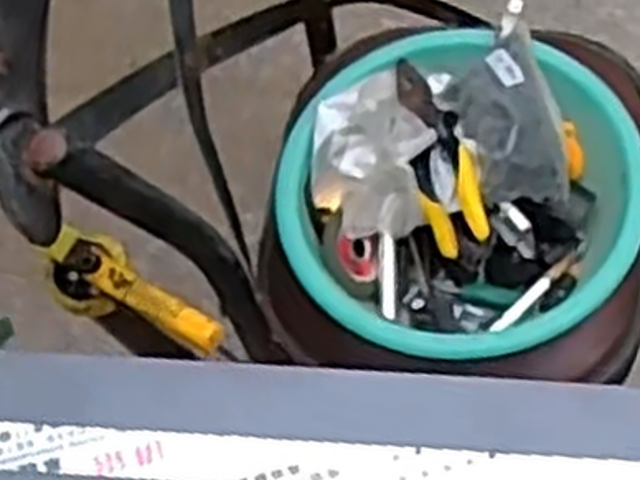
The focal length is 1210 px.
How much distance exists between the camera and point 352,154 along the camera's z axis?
106.9 centimetres

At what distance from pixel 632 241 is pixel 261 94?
2.655 ft

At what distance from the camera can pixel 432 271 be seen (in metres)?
1.105

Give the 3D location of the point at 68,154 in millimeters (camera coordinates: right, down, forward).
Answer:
(-153, -52, 763)

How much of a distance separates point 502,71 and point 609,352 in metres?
0.276

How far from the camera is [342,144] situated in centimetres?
107.3

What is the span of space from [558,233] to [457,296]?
4.20 inches

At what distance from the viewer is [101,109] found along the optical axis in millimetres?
945

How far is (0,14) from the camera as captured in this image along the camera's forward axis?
0.806m

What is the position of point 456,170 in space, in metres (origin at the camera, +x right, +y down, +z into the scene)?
(0.119, -0.060, 1.056)

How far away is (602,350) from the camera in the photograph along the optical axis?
3.581 feet

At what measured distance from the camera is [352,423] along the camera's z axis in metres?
0.349

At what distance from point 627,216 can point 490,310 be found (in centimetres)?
14.8

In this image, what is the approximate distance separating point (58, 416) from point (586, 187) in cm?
82.5

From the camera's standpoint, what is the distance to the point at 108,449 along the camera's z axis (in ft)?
1.172

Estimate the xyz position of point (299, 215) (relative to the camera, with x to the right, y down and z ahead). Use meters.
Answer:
(-0.017, -0.022, 1.080)

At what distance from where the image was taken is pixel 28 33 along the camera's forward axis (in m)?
0.835

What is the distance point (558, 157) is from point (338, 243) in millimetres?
208
